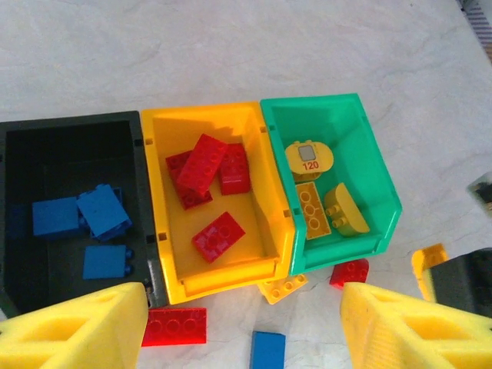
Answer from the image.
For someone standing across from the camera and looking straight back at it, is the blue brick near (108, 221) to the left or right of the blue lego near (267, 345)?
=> right
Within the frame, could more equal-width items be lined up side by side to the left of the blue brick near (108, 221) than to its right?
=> no
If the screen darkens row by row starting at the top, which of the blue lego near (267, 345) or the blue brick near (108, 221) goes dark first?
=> the blue brick
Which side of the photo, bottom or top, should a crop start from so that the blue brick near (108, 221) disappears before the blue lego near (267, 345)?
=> top
